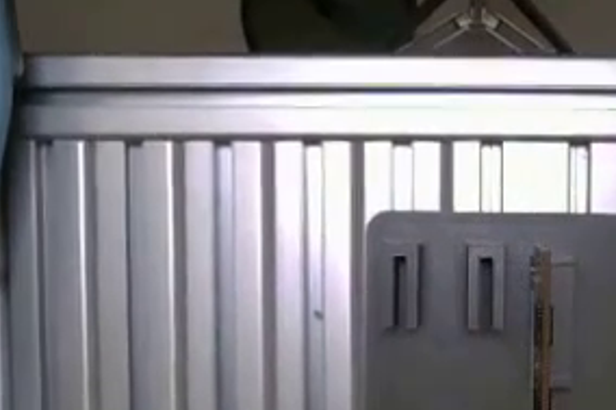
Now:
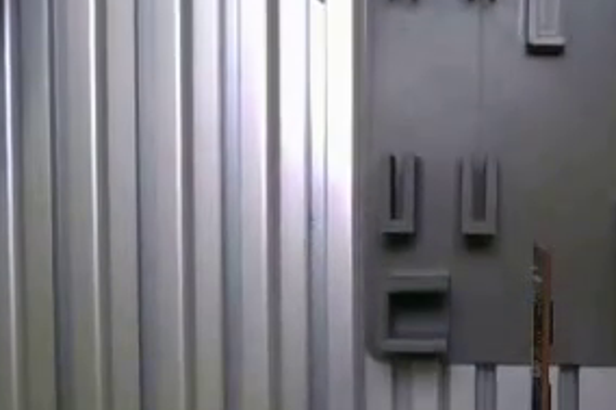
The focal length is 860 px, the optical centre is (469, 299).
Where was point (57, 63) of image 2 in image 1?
[49, 388]
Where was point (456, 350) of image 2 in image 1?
out of view
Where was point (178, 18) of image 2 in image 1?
[173, 343]
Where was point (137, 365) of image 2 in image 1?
out of view
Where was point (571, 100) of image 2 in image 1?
out of view
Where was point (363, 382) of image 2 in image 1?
out of view
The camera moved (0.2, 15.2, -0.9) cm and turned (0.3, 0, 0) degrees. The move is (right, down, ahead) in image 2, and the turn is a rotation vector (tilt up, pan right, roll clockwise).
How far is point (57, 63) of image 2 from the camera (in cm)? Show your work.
Match in image 1: (49, 388)
Lens distortion: small
Without the rotation = (49, 388) rotated by (-0.3, 0, 0) degrees = (49, 393)
Shift in y = 393 - 63 = 330 px
Pixels from centre = 393 - 299 = 94 px
Depth = (focal length · move down - pixels from centre · move ahead) / shift = (860 · 15.2 - 94 · (-0.9)) / 330 = (13072 - (-84.6)) / 330 = 13156.6 / 330 = 39.9 cm
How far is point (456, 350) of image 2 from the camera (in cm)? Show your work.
Match in image 1: out of view, so can't triangulate
Depth ≈ 39.8 cm
